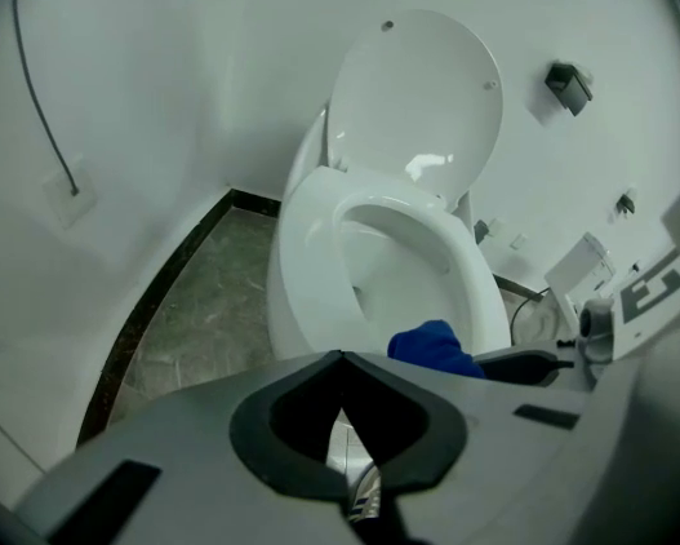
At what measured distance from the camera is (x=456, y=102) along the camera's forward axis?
0.286 m

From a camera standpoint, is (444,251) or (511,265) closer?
(444,251)

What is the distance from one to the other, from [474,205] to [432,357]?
89.9cm

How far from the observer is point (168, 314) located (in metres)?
0.452

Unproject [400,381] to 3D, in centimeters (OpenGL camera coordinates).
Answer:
(2.5, -4.6, -7.4)

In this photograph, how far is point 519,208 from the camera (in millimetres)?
726

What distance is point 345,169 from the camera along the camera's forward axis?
0.352m

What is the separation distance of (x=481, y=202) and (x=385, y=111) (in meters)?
0.702

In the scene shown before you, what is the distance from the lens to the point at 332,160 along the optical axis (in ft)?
1.152

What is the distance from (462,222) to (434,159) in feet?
0.517

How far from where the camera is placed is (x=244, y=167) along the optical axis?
2.225 feet

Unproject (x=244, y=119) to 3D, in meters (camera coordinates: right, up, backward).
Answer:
(-0.347, 0.546, -0.540)

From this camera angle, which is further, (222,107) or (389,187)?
(222,107)

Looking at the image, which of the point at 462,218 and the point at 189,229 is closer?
the point at 462,218

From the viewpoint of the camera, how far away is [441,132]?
1.074 feet

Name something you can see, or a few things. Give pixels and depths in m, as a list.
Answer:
- cloth (431, 345): 0.137 m

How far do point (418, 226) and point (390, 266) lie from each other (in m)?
0.128

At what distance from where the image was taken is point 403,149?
0.352m
